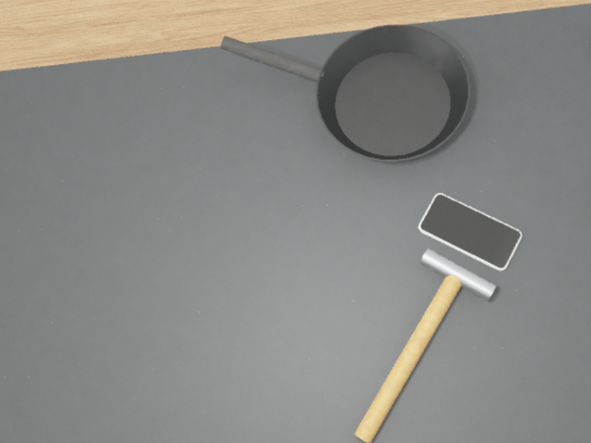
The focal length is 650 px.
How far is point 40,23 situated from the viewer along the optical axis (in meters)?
2.192

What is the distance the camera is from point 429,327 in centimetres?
91.9

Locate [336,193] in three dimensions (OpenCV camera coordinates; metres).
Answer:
(0.064, -0.044, 1.028)

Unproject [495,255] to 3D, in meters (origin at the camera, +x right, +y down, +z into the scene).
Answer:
(0.294, 0.050, 0.951)

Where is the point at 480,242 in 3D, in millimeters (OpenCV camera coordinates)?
(274, 31, 961)

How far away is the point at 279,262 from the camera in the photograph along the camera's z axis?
3.311 feet

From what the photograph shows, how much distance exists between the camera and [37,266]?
107.1cm

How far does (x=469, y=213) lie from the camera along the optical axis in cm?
97.6

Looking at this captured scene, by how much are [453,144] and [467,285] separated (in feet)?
0.756

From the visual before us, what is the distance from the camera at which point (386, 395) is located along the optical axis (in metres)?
0.901

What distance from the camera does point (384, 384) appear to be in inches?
35.88

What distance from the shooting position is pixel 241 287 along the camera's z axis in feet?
3.303

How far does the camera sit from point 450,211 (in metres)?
0.982

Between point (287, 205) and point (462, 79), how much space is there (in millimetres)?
337
